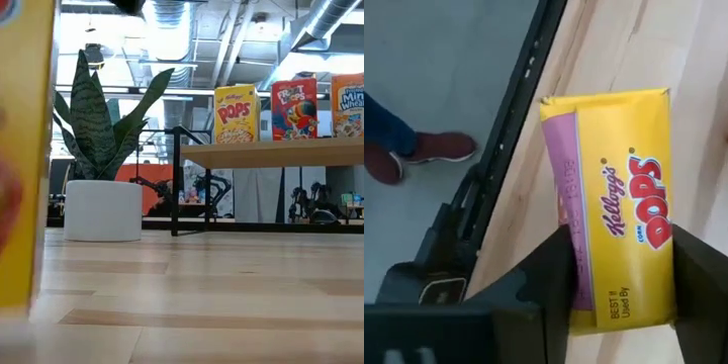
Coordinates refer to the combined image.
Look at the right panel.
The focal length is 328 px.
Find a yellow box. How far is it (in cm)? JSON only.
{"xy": [623, 203], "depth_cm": 8.1}
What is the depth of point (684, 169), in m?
0.220
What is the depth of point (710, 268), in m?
0.073
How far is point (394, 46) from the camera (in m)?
1.203
